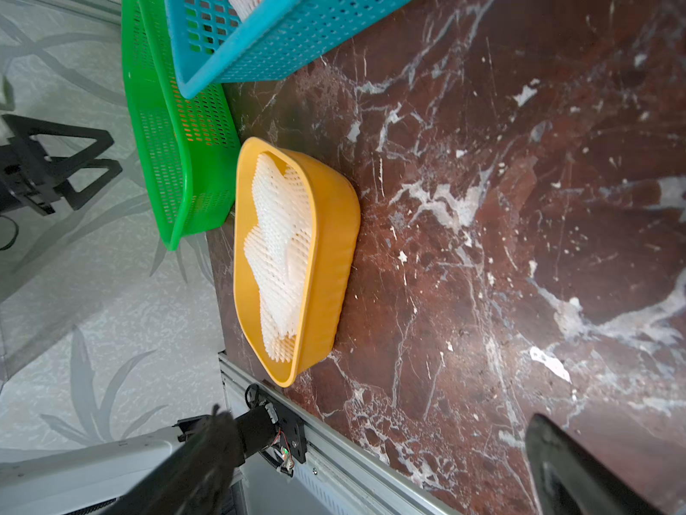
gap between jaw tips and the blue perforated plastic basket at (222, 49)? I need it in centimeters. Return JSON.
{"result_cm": 25.9}
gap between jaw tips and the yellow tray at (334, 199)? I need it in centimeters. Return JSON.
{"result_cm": 19.3}
